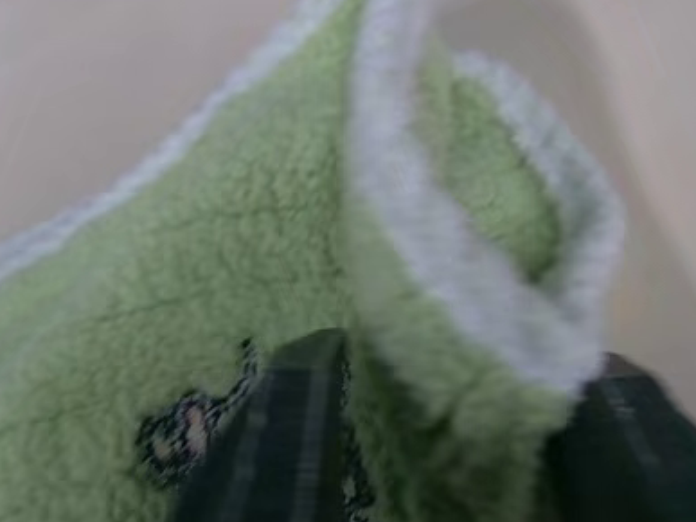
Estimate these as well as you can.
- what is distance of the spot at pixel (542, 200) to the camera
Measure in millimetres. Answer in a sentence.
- The z-distance from the camera to the spot at pixel (542, 200) is 100 millimetres.
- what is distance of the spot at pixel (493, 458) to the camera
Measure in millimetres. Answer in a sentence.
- The z-distance from the camera to the spot at pixel (493, 458) is 77 millimetres.
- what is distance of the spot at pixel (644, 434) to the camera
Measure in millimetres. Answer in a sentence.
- The z-distance from the camera to the spot at pixel (644, 434) is 67 millimetres.
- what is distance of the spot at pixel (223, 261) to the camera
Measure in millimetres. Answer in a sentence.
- The z-distance from the camera to the spot at pixel (223, 261) is 112 millimetres.
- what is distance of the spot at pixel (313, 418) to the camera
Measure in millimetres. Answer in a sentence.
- The z-distance from the camera to the spot at pixel (313, 418) is 71 millimetres.
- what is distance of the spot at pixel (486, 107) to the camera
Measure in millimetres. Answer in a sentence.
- The z-distance from the camera to the spot at pixel (486, 107) is 108 millimetres.
